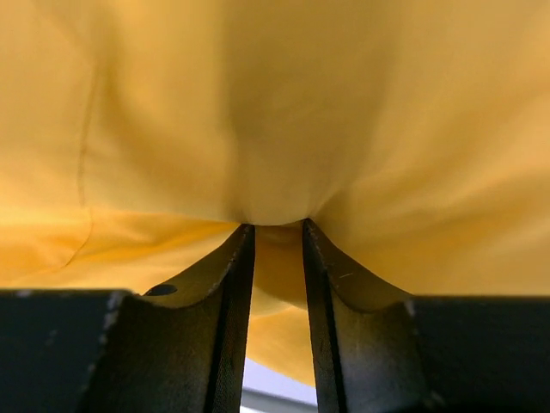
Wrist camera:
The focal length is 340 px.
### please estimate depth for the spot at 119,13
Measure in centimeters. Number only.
11

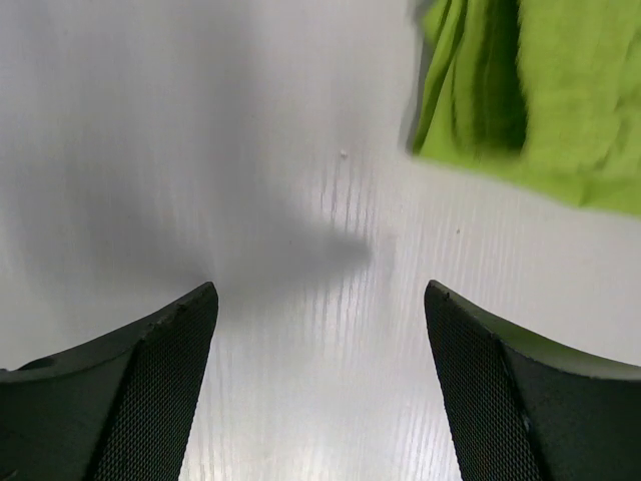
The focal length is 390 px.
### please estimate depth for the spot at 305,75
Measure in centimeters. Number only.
15

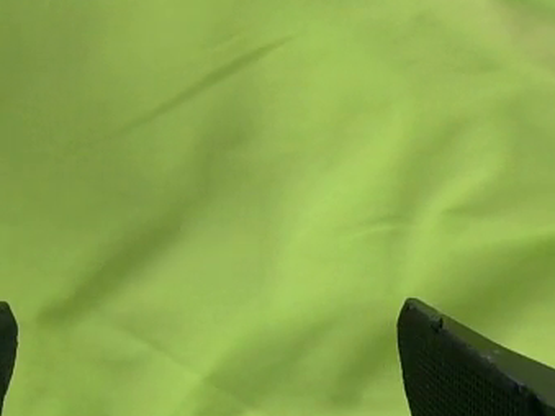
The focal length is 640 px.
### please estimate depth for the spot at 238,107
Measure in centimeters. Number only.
24

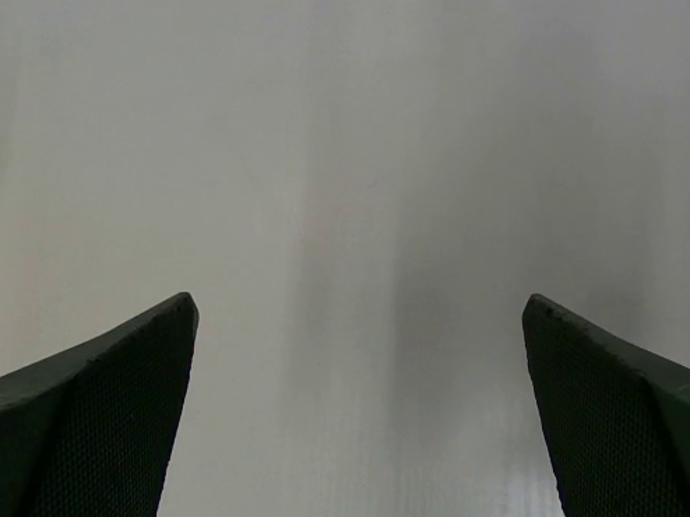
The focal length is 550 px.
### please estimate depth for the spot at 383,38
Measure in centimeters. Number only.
29

